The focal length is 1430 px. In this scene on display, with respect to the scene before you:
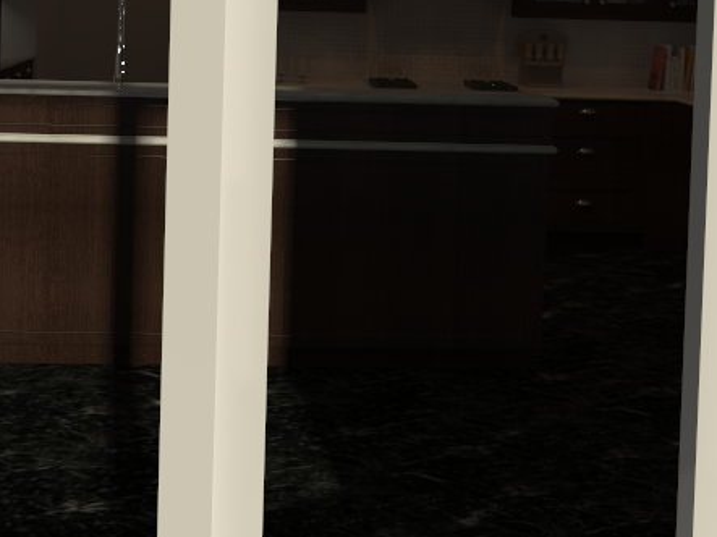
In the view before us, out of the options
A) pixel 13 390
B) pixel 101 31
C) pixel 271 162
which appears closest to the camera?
pixel 271 162

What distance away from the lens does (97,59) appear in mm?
12120

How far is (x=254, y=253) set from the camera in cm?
177

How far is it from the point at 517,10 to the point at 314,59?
128cm

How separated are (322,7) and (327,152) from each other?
3.05 m

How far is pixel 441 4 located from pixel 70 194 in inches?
152

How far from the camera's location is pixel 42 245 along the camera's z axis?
5.55 meters

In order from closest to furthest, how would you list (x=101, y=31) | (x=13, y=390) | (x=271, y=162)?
(x=271, y=162) → (x=13, y=390) → (x=101, y=31)

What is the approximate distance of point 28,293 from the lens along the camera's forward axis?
5.58 m

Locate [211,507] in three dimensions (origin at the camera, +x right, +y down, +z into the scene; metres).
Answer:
(-0.17, 0.28, 1.76)

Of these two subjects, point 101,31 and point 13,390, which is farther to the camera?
point 101,31

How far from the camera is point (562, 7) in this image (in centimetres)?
850

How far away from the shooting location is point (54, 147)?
17.9ft

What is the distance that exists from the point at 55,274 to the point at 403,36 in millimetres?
3790

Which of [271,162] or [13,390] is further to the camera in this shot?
[13,390]

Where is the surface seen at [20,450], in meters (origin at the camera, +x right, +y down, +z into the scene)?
(-1.08, 0.57, 4.71)

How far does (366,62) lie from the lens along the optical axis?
878cm

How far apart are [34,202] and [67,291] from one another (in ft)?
1.20

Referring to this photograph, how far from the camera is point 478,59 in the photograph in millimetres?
8827

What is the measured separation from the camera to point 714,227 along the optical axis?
5.96 ft

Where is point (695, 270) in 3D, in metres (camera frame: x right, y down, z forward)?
(0.43, 0.00, 1.86)

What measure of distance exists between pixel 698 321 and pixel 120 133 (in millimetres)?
3908

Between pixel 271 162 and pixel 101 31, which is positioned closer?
pixel 271 162
